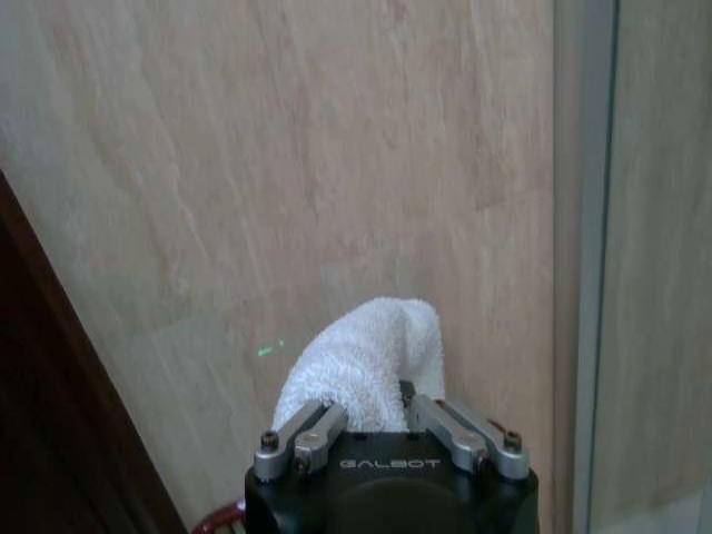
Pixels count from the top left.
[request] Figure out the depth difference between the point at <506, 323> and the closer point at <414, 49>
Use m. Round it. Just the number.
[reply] 0.10
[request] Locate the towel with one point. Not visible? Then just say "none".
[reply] <367, 366>
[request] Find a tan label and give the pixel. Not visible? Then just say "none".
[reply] none
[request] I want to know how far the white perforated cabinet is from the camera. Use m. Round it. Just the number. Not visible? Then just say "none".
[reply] none
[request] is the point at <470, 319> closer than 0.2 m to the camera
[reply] No.
